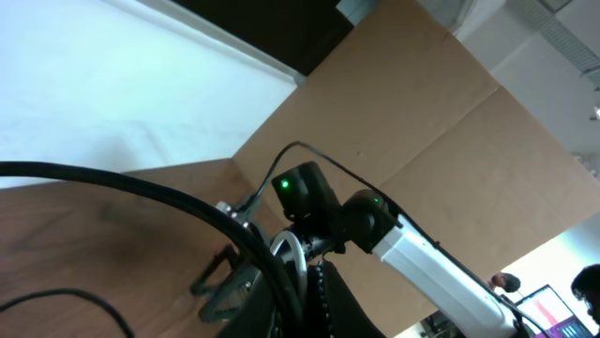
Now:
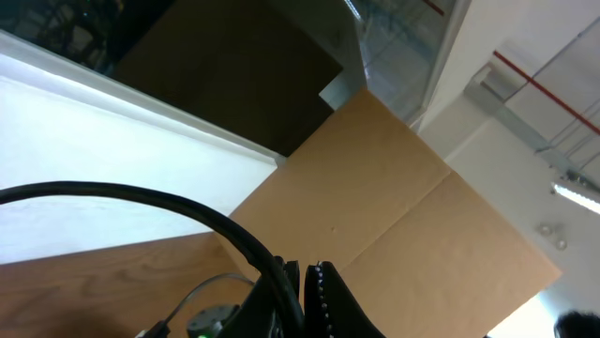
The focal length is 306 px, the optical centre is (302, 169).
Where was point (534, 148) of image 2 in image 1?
[582, 69]
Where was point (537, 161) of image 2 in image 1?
[583, 83]
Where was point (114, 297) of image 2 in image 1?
[135, 221]
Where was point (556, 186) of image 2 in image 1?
[598, 111]
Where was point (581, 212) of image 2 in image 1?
out of view
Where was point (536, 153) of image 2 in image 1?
[583, 74]
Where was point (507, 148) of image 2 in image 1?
[549, 69]
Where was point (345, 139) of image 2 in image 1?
[375, 51]
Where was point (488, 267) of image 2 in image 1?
[531, 192]
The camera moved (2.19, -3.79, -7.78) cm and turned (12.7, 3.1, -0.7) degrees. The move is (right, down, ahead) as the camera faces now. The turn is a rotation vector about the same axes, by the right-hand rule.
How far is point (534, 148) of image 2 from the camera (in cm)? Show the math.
Same point in image 1: (582, 69)
Lens distortion: small
Without the rotation = (582, 69) rotated by (-12.7, -3.1, 0.7) degrees = (543, 146)
Shift in x = 543 - 534 = 9 px, too small to triangulate
Estimated depth ~ 311.2 cm
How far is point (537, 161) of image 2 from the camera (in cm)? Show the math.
Same point in image 1: (583, 83)
Lens distortion: small
Without the rotation = (583, 83) rotated by (-12.7, -3.1, 0.7) degrees = (546, 158)
Shift in x = 546 - 537 = 9 px, too small to triangulate
Estimated depth ~ 317.3 cm
